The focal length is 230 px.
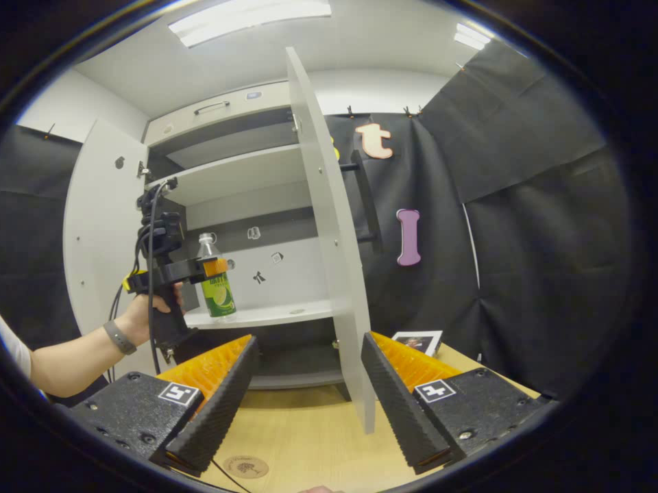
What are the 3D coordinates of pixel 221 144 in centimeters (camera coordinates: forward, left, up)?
(59.3, 34.6, 39.5)

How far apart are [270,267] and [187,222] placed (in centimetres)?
38.8

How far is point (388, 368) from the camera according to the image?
9.6cm

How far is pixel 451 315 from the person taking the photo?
0.98 m

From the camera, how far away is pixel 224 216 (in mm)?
726

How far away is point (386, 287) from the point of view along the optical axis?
3.173ft

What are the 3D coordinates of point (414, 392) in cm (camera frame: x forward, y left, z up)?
(7.0, -4.0, -7.1)

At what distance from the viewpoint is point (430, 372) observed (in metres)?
0.09

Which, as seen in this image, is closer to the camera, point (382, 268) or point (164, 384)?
point (164, 384)

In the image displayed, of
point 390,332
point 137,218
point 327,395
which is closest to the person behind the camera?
point 137,218

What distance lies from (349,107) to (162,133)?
1063 millimetres

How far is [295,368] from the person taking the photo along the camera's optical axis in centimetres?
57.0

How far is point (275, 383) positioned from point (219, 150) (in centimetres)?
86.3

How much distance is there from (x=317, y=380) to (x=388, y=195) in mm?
892

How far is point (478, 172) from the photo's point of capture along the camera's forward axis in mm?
782

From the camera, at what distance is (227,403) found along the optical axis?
0.229 feet

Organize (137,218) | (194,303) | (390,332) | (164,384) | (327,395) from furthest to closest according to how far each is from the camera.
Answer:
1. (390,332)
2. (194,303)
3. (327,395)
4. (137,218)
5. (164,384)

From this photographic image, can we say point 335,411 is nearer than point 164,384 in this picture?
No

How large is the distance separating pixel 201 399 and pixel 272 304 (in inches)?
27.46

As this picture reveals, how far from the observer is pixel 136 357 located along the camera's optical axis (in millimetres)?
292

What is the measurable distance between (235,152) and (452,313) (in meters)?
1.30

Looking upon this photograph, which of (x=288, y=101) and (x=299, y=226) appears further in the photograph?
(x=299, y=226)

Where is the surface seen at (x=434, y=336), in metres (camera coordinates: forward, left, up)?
(0.625, -0.369, -0.339)
